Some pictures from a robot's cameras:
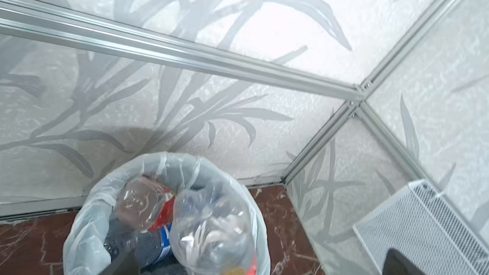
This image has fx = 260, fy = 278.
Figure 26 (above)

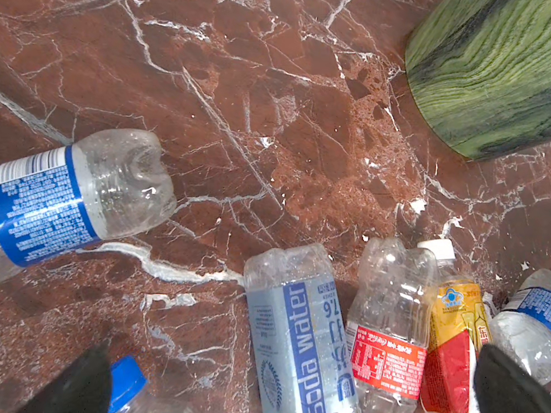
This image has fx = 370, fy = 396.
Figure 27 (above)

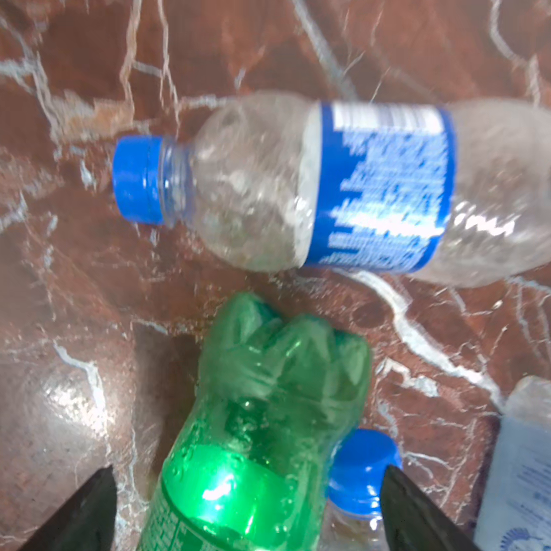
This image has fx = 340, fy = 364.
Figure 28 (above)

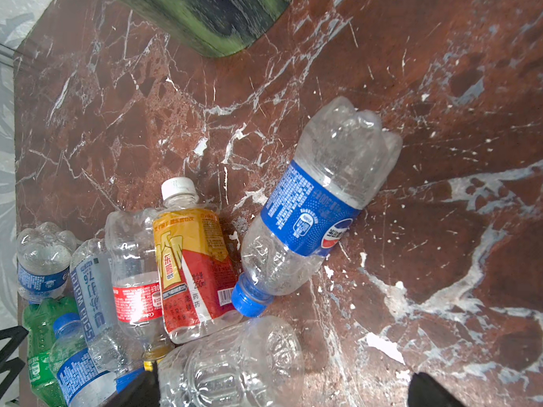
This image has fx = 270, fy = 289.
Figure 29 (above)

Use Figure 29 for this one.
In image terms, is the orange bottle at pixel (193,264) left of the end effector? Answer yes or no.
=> Yes.
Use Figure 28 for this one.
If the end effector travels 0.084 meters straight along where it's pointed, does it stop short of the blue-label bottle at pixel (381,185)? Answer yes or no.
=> No.
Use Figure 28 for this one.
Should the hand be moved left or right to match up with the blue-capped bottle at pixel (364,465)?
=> Right.
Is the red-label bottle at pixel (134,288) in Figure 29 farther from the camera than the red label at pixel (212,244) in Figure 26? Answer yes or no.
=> No.
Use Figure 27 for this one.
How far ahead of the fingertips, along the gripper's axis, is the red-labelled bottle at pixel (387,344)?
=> 0.116 meters.
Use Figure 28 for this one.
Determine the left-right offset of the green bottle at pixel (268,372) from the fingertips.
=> 0.008 meters right.
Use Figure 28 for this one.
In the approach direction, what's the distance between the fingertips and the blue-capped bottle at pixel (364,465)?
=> 0.022 meters.
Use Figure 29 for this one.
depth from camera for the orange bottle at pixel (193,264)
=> 0.213 meters.
